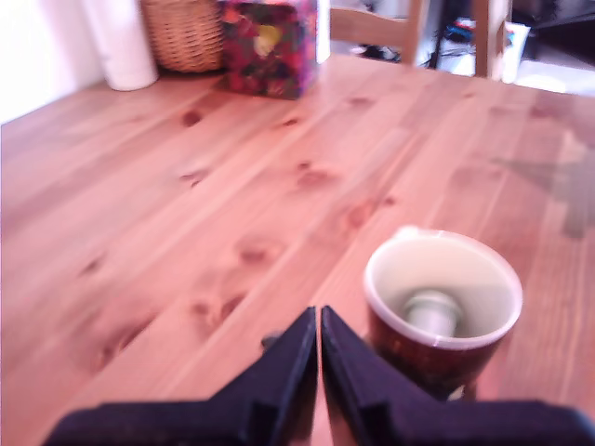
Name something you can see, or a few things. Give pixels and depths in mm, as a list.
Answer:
- pale mint-green capsule (429, 309): 268 mm
- cup (442, 321): 262 mm

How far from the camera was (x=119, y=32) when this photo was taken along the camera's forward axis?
0.590 meters

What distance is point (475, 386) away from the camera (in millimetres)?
268

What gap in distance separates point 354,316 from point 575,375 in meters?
0.146

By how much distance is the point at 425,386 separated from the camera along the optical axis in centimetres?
24.0

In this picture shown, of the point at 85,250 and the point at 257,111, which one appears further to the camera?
the point at 257,111

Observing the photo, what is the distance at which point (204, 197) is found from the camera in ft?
1.419

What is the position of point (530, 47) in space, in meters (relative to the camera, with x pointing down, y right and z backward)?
(-1.112, 1.426, -2.613)

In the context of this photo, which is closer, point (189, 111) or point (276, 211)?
point (276, 211)

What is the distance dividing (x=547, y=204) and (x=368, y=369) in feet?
1.280

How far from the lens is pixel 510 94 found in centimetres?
59.0

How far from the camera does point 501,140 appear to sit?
0.498 m

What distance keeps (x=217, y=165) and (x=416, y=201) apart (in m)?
0.224

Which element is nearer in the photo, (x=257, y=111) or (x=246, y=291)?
(x=246, y=291)

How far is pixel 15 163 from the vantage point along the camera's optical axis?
0.495 meters

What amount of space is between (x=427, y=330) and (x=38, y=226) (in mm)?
366

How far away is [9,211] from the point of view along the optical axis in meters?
0.425

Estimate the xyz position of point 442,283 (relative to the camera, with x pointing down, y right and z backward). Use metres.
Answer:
(0.038, 0.094, -0.278)
